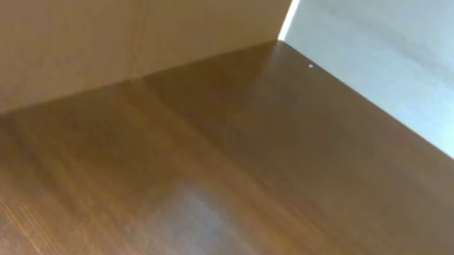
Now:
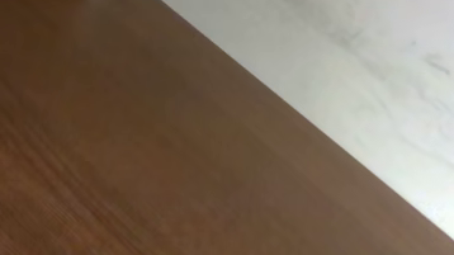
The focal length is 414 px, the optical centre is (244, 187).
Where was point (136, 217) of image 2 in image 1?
[342, 231]
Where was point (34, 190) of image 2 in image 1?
[292, 218]
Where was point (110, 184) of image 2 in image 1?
[325, 212]
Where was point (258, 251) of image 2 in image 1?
[413, 250]
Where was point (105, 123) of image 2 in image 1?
[313, 174]
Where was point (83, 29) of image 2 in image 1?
[285, 109]
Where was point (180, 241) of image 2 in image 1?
[367, 244]
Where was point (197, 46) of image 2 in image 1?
[352, 103]
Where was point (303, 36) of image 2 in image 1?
[435, 89]
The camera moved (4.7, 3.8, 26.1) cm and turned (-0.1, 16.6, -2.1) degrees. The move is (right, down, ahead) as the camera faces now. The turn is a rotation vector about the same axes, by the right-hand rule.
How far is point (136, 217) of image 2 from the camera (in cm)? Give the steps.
In image 1: (342, 231)
Lens distortion: small
Without the rotation = (342, 231) rotated by (0.1, -16.6, 2.1) degrees = (219, 230)
Parallax in x = 219 - 136 = 83 px
Pixels from centre = 219 - 244 = -25 px
Depth = (focal length * move right - pixels from centre * move ahead) / parallax = (414 * 4.7 - (-25) * 26.1) / 83 = (1945.8 - (-652.5)) / 83 = 2598.3 / 83 = 31.3 cm
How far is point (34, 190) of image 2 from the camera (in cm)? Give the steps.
In image 1: (292, 218)
Lens distortion: small
Without the rotation = (292, 218) rotated by (0.1, -16.6, 2.1) degrees = (170, 217)
Parallax in x = 170 - 34 = 136 px
Pixels from centre = 170 - 244 = -74 px
Depth = (focal length * move right - pixels from centre * move ahead) / parallax = (414 * 4.7 - (-74) * 26.1) / 136 = (1945.8 - (-1931.4)) / 136 = 3877.2 / 136 = 28.5 cm
